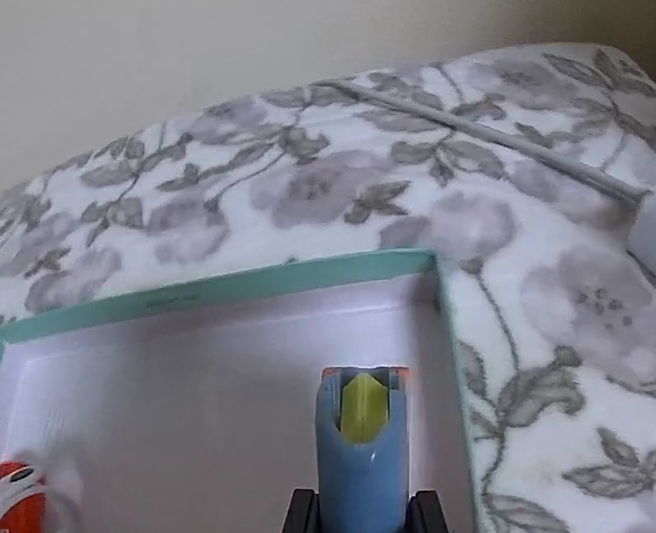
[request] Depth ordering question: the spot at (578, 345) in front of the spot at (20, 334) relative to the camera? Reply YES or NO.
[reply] YES.
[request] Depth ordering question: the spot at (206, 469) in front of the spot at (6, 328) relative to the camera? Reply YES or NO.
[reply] YES.
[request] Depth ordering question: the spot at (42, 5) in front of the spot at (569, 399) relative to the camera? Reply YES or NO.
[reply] NO.
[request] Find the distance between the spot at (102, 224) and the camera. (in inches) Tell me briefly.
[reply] 12.2 in, roughly.
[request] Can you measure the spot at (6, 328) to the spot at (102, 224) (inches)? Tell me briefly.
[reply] approx 4.0 in
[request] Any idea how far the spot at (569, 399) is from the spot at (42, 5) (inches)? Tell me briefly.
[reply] Best guess: 16.9 in.
